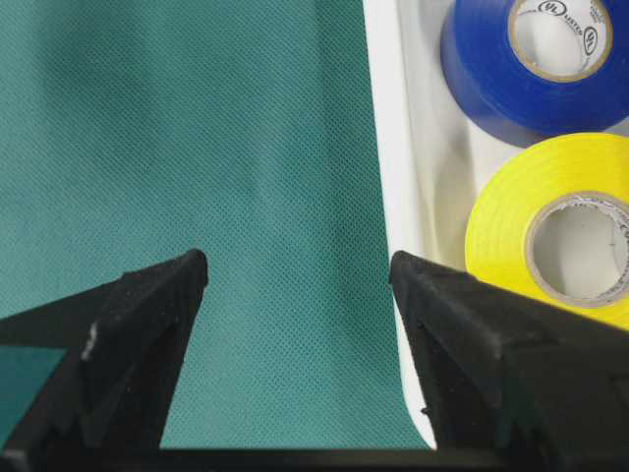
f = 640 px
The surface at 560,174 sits 20.3 cm from the camera.
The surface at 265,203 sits 22.8 cm from the camera.
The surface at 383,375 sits 22.3 cm from the camera.
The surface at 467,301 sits 11.0 cm from the camera.
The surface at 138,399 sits 12.2 cm from the camera.
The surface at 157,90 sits 23.0 cm from the camera.
